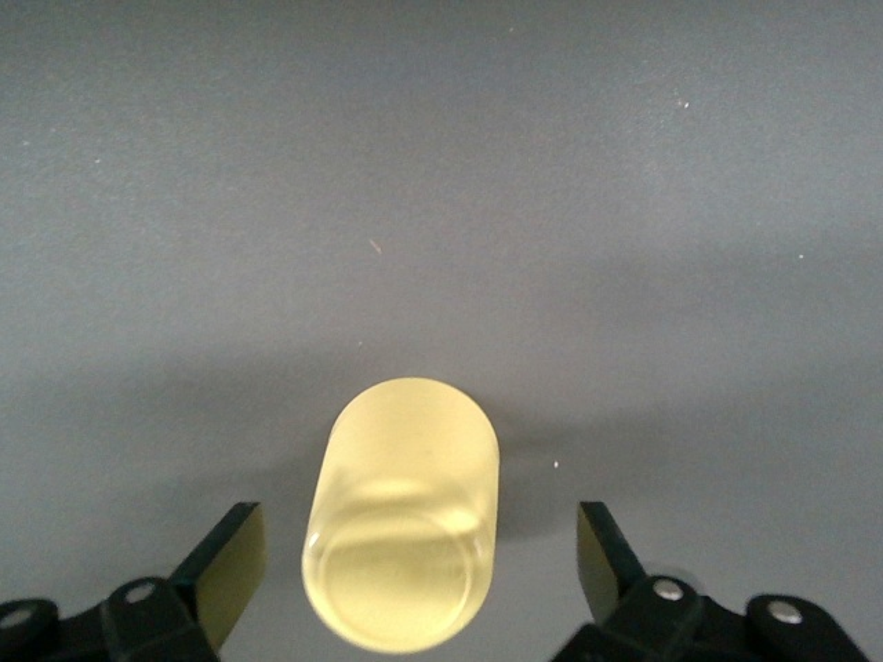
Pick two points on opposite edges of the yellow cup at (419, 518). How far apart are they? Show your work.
True size ≈ 5.8 cm
Endpoints: (315, 497), (494, 534)
Size in the image = √((494 − 315)² + (534 − 497)²) = 183 px
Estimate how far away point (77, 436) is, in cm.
23.2
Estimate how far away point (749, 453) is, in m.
0.24
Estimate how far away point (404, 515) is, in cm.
15.2
